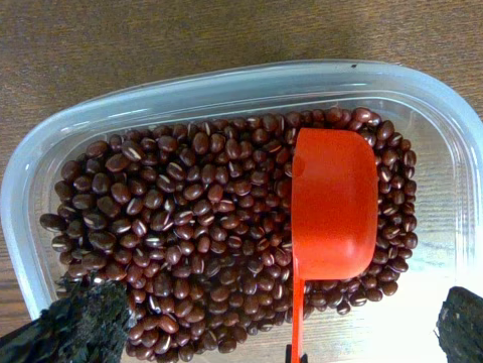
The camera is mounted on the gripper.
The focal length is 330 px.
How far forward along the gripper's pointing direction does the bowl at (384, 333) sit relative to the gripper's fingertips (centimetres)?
Around 7 centimetres to go.

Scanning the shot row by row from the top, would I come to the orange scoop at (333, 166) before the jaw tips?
Yes.

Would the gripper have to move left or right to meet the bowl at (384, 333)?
Looks like right.

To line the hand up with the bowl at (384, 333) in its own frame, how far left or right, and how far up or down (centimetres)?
Move the gripper 6 centimetres to the right and 9 centimetres down.

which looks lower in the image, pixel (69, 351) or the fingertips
Pixel (69, 351) is lower in the image.

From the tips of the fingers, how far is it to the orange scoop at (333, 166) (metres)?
Approximately 0.04 metres.

